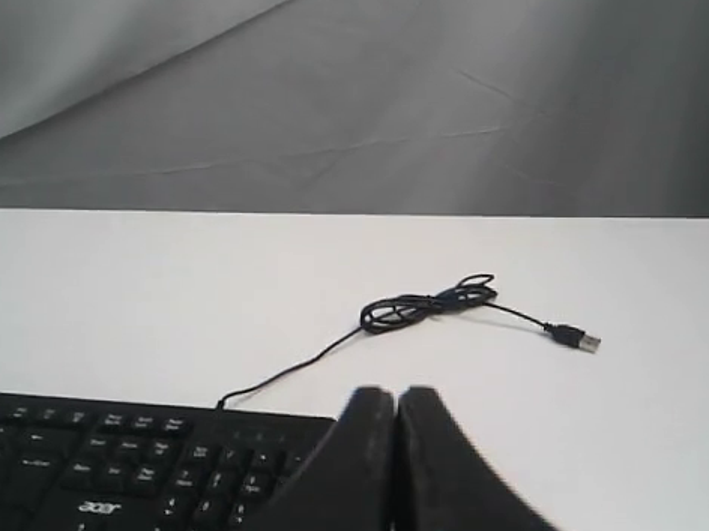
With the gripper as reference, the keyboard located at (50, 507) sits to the left.
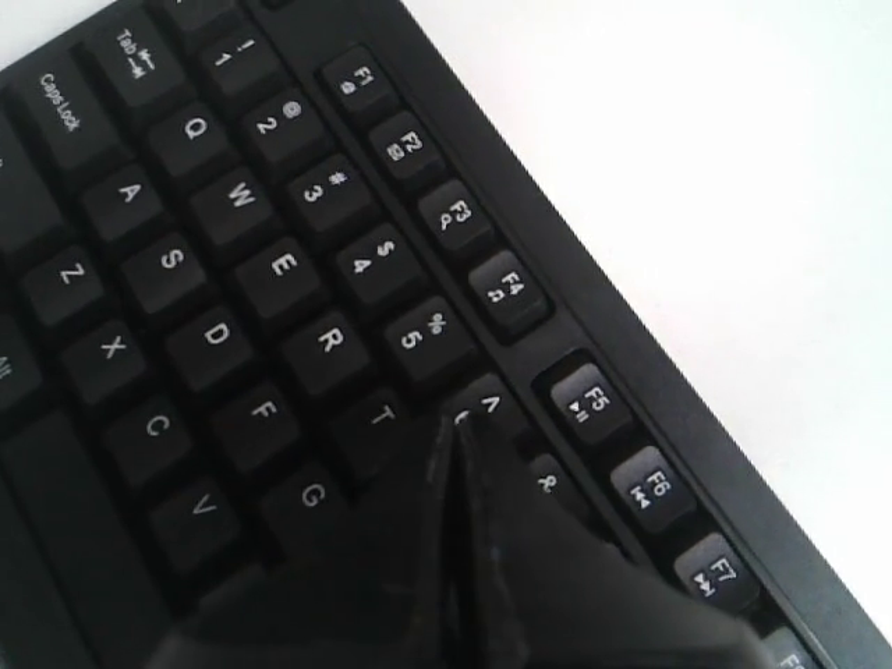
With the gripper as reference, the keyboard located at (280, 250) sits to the left.
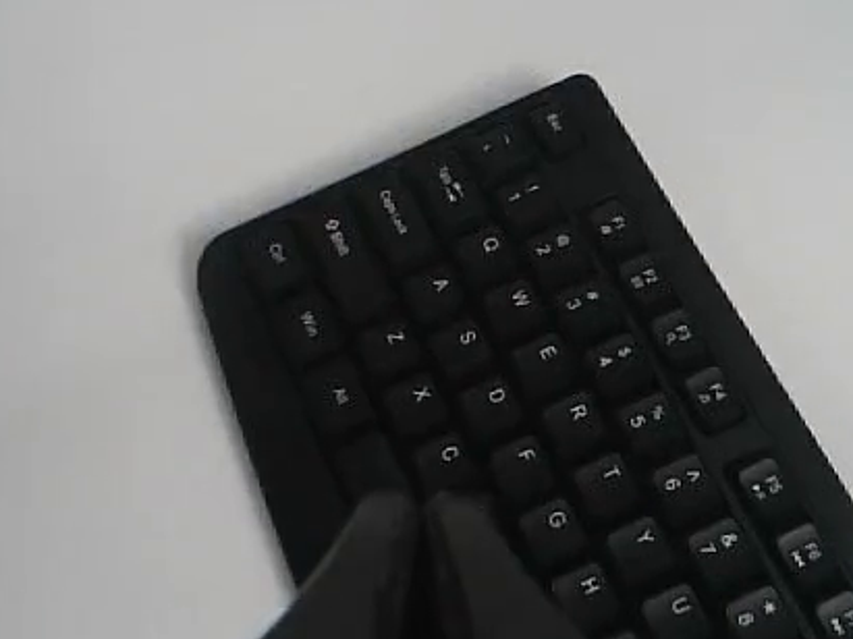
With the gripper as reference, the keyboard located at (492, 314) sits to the right.
